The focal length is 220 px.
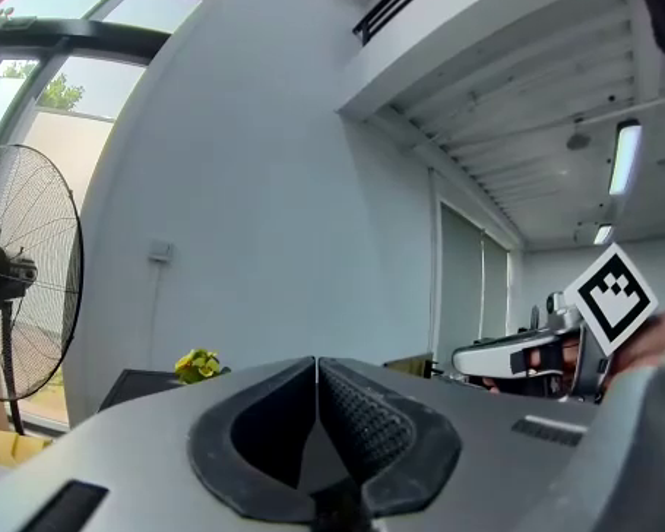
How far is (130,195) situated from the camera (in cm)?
66.5

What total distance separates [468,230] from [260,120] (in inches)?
117.49

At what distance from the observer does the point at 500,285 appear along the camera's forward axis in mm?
3749

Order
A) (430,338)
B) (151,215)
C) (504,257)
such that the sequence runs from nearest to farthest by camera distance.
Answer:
(151,215), (430,338), (504,257)

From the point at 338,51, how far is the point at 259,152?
136.4 centimetres

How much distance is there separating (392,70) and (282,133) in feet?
2.423

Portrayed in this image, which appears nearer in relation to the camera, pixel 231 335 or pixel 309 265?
pixel 231 335

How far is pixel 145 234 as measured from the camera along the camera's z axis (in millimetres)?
706

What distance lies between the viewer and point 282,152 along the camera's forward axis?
3.558 feet

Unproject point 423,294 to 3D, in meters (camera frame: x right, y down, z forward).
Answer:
(0.751, 0.239, 1.776)

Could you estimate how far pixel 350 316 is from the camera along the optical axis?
4.284 ft

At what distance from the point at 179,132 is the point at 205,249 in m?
0.576

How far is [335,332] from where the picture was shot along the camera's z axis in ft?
4.063

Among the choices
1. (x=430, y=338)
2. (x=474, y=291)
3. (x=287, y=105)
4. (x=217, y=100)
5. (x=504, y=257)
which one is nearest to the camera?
(x=217, y=100)

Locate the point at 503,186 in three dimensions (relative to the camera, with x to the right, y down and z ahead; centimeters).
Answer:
(228.0, -101.2, 244.5)

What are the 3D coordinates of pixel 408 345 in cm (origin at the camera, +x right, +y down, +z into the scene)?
(59.2, 61.9, 164.1)

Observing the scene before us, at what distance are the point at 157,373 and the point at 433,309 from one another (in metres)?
1.931

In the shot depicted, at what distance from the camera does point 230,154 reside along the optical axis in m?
0.919

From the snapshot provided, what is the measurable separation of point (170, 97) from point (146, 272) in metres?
0.857

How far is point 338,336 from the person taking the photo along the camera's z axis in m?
1.248

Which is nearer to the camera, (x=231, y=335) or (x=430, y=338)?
(x=231, y=335)

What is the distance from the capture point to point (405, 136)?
5.335 ft

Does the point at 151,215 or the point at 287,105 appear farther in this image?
the point at 287,105
